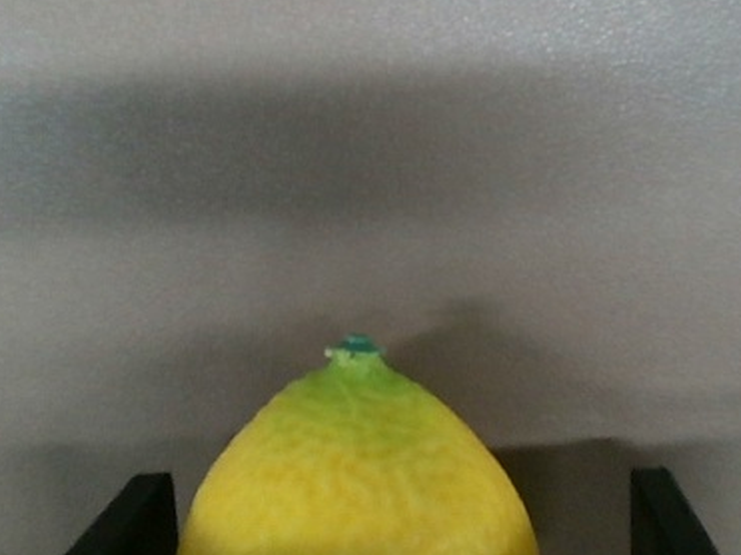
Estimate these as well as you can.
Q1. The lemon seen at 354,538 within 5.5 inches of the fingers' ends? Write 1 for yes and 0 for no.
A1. 1

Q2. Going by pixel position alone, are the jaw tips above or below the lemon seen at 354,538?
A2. above

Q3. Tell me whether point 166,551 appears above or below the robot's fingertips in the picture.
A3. below

